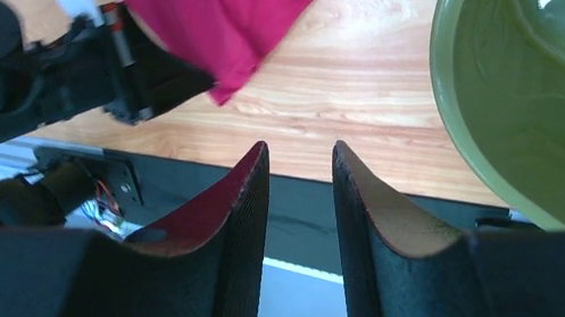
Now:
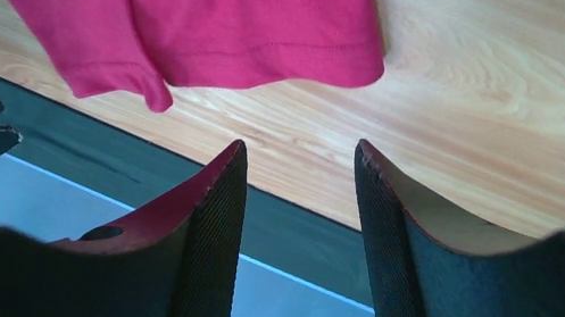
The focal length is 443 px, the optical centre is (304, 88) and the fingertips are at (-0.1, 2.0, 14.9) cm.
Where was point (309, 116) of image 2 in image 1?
[316, 86]
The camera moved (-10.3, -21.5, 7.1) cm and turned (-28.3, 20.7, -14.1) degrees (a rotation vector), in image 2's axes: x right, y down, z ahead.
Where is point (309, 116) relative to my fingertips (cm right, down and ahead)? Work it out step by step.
Match in image 1: (316, 86)
Lens distortion: small
Corrected for the turn = (316, 86) rotated by (28.3, -20.7, 14.1) degrees = (170, -180)
Disparity in y = -180 − 116 = -296 px
Pixels from centre = -180 − 88 = -268 px
Depth = (focal length × move down − pixels from centre × move ahead) / disparity = (443 × (-21.5) − (-268) × 7.1) / (-296) = (-9524.5 − (-1902.8)) / (-296) = -7621.7 / (-296) = 25.7 cm
Right of the camera = (x − centre x) × depth / focal length = (309 − 304) × 25.7 / 443 = 0.3 cm
Down from the camera = (y − centre y) × depth / focal length = (116 − 88) × 25.7 / 443 = 1.6 cm
Offset = (right, down, depth) − fingertips = (0.3, 1.6, 25.7) − (-0.1, 2.0, 14.9) = (0.4, -0.4, 10.8) cm
Between the fingers? no
